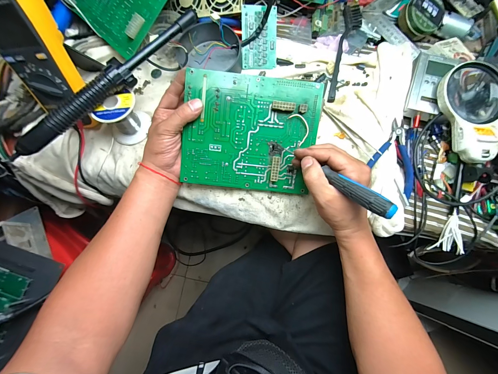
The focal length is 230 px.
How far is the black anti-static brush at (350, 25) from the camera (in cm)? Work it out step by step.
Opposite edges: (351, 5), (334, 101)
Real size across the line of sight: about 16.6 cm
Size in the image = sqrt((351 - 334)^2 + (101 - 5)^2) = 97 px
Depth = focal length * real size / size in the image = 230 * 16.6 / 97 = 39.4 cm
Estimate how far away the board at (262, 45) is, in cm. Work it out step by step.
Opposite edges: (259, 5), (259, 69)
Real size across the line of sight: about 11.0 cm
Size in the image = 69 - 5 = 64 px
Depth = focal length * real size / size in the image = 230 * 11.0 / 64 = 39.5 cm
